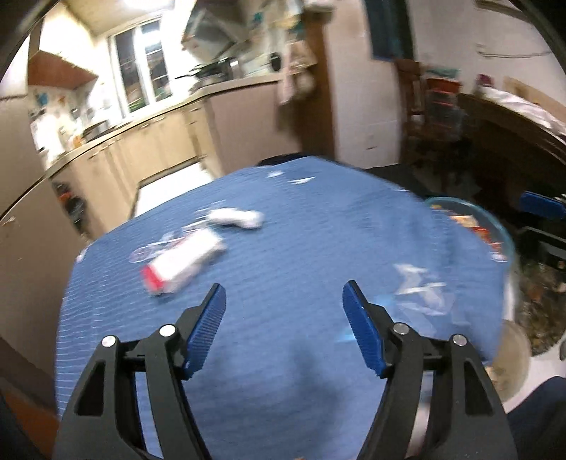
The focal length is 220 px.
[INFO] pixel (316, 288) camera distance: 24.0 centimeters
[INFO] pixel (139, 115) depth (from camera): 196.2 centimeters
[INFO] front-most of the white-and-red wrapper seen at (184, 264), pixel (215, 343): pixel (215, 343)
[INFO] pixel (369, 138) observed depth: 120.0 centimeters
[INFO] viewer distance to pixel (272, 379): 16.6 centimeters
